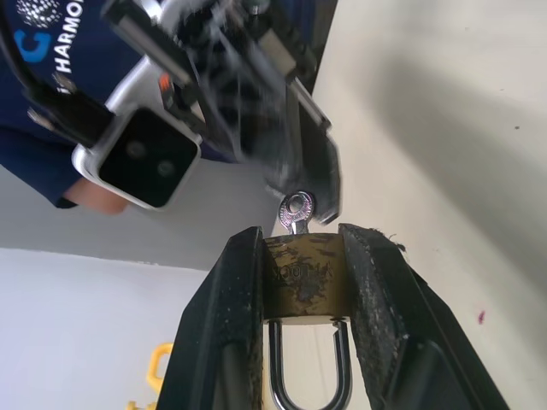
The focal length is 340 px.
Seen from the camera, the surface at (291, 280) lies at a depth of 9.1 cm.
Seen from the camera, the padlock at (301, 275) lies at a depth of 9.1 cm.
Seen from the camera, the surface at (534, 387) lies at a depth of 13.1 cm.
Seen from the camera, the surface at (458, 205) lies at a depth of 18.6 cm.
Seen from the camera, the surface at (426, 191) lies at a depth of 21.8 cm.
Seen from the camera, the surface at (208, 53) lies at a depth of 12.0 cm.
